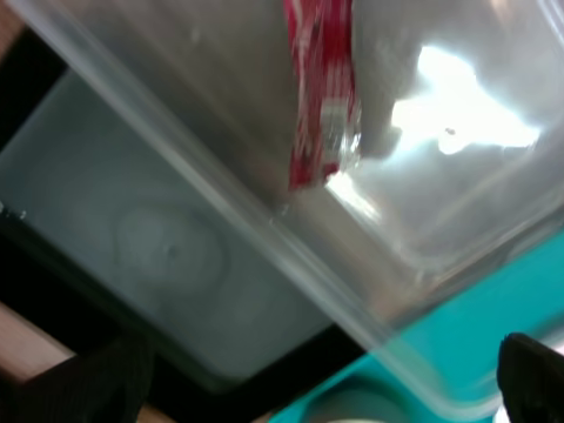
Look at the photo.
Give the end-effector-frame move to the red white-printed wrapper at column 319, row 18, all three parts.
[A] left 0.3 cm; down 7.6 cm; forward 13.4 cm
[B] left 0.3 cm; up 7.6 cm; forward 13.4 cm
B
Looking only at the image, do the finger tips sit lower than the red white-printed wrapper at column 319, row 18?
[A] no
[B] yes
B
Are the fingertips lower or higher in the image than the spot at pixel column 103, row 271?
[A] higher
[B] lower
B
